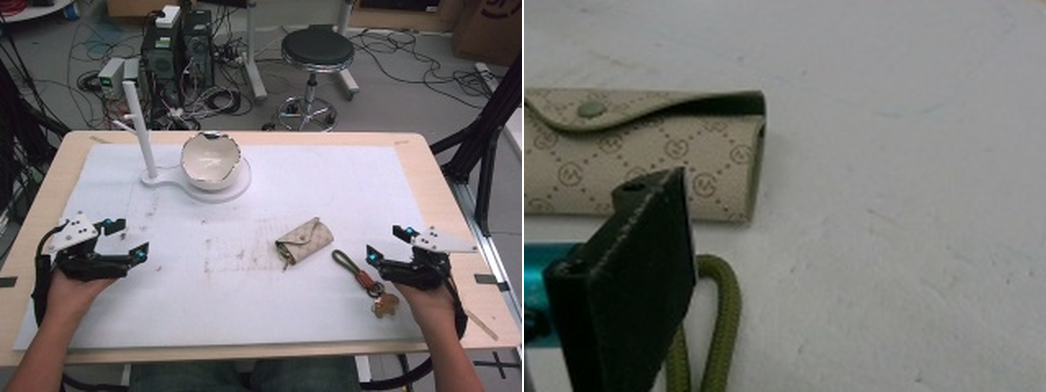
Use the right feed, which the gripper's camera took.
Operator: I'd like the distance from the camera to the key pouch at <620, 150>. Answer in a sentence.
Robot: The key pouch at <620, 150> sits 20.0 centimeters from the camera.
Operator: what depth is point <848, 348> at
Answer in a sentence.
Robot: From where the picture was taken, point <848, 348> is about 16.5 centimeters away.
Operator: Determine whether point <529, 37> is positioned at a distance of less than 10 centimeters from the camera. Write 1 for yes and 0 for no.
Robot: 0
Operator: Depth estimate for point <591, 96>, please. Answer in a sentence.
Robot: Looking through the camera, point <591, 96> is about 21.8 centimeters away.
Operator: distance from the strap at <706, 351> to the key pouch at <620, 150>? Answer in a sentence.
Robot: The Euclidean distance from the strap at <706, 351> to the key pouch at <620, 150> measures 8.0 centimeters.
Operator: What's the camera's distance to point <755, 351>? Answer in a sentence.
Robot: The range from the camera to point <755, 351> is 16.6 centimeters.
